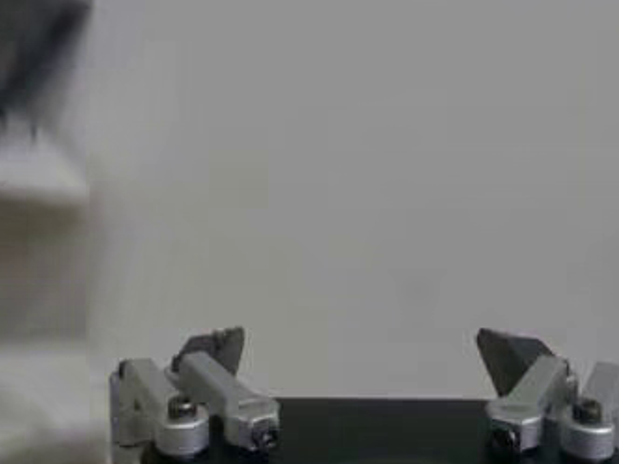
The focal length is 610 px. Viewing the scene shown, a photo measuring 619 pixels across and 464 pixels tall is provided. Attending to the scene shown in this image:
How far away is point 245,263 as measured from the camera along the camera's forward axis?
729 mm

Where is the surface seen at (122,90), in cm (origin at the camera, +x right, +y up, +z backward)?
(-27.7, 21.1, -90.6)

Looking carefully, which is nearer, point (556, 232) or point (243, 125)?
point (556, 232)

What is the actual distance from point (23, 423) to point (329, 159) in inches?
16.73

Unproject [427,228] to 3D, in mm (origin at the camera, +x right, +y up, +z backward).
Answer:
(111, 4, -569)

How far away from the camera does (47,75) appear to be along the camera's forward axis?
1.02 meters

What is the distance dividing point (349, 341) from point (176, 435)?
0.49 meters

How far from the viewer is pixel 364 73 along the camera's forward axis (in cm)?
62.2

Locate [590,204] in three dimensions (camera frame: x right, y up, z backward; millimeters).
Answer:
(222, 22, -472)

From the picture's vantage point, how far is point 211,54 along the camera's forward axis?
0.78 m

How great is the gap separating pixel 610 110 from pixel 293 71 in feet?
1.15

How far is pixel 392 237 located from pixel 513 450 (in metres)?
0.45

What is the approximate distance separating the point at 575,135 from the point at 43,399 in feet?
2.03

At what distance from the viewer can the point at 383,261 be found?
599 mm

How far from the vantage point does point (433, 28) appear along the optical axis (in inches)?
22.44

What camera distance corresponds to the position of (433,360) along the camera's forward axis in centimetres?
56.0

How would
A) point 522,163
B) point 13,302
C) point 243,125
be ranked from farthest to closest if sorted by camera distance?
point 13,302 > point 243,125 > point 522,163

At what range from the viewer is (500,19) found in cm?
52.3

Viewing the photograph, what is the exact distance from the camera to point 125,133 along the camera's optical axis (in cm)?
89.6

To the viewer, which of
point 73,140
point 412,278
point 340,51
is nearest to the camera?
point 412,278

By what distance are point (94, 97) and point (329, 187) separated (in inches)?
19.43

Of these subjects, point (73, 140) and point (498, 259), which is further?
point (73, 140)

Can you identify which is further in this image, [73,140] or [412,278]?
[73,140]
